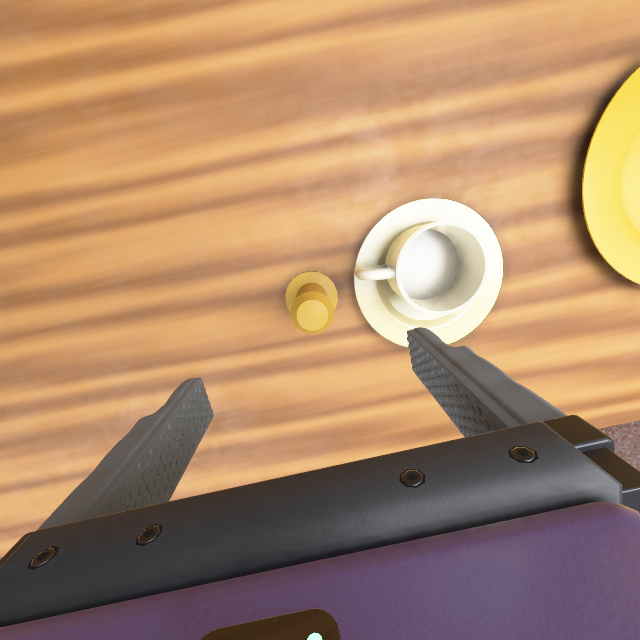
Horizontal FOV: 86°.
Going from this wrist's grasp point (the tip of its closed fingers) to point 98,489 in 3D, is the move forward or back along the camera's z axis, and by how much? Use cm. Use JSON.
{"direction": "back", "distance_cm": 8.3}

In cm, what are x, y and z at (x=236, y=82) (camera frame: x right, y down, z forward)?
(-8.4, -23.9, 34.4)

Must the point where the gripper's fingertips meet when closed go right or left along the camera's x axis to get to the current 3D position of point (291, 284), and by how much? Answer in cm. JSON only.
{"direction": "left", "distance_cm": 2.6}

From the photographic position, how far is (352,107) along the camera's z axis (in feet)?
1.156

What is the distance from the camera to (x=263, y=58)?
340 mm

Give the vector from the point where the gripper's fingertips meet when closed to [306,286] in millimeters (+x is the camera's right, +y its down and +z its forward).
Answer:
(-8, -64, 177)

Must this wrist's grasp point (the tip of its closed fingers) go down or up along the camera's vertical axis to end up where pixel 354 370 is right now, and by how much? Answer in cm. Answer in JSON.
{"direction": "down", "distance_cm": 3.3}

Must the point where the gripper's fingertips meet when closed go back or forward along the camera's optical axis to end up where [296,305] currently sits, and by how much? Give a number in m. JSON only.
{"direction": "forward", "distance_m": 0.117}

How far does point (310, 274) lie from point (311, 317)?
0.098 metres

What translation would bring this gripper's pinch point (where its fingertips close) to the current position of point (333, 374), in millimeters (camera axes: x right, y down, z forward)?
(23, 38, 236)

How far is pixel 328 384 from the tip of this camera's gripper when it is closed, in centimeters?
24.5

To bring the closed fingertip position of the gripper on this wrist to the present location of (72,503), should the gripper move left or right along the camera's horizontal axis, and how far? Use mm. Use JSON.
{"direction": "left", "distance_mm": 64}

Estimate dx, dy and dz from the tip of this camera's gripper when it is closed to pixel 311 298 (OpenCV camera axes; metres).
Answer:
(-0.001, -0.048, 0.114)

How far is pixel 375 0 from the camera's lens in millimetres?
331

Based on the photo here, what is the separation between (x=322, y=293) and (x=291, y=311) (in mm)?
45

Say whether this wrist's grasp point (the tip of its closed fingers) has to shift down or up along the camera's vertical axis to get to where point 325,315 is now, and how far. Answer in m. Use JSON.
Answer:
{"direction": "up", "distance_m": 0.033}

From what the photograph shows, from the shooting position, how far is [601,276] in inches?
15.81

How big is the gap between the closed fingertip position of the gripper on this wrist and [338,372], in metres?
0.240

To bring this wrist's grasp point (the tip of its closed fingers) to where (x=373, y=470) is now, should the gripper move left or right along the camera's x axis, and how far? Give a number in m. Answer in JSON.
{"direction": "right", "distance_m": 0.017}
